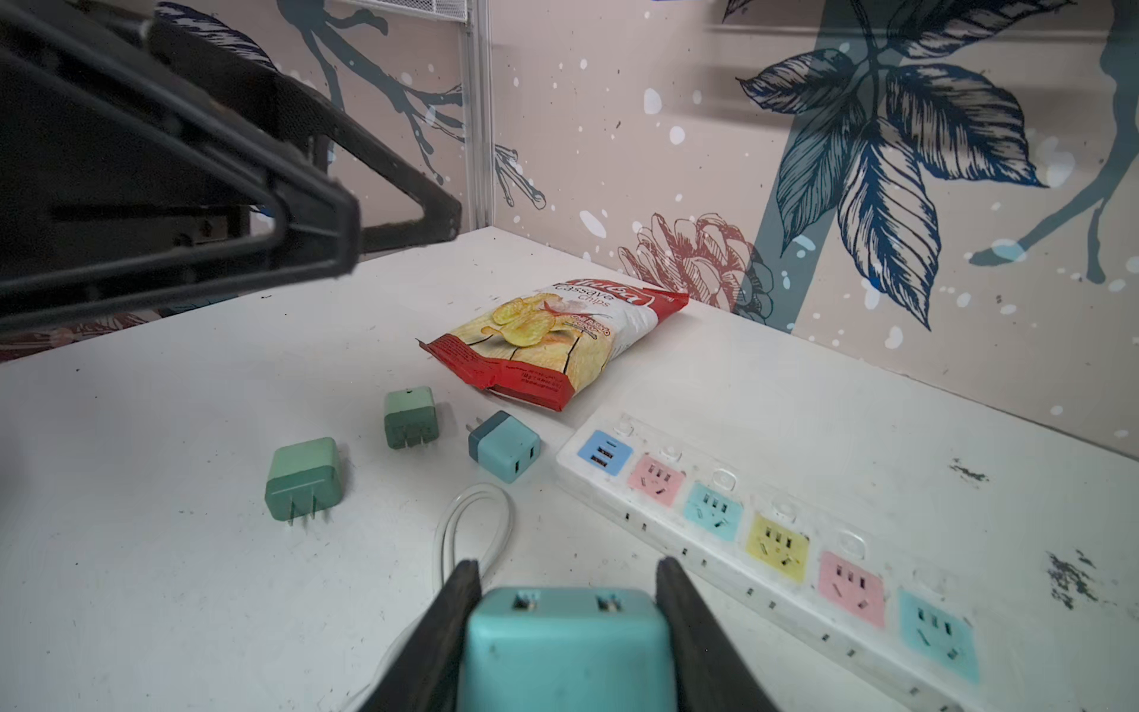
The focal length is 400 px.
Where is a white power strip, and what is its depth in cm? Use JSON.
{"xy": [923, 633], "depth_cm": 21.9}
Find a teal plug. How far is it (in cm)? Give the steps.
Location: (409, 406)
Endpoints: (404, 390), (415, 444)
Apparent size = √((415 - 404)² + (444 - 390)²) = 55 px
True size ≈ 4.6 cm
Depth = focal length × true size / apparent size = 400 × 4.6 / 55 = 33.5 cm
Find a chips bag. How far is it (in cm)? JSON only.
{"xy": [535, 349], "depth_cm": 38.1}
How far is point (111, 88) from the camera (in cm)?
6.8
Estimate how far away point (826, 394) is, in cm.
44.6
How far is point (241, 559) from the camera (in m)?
0.26
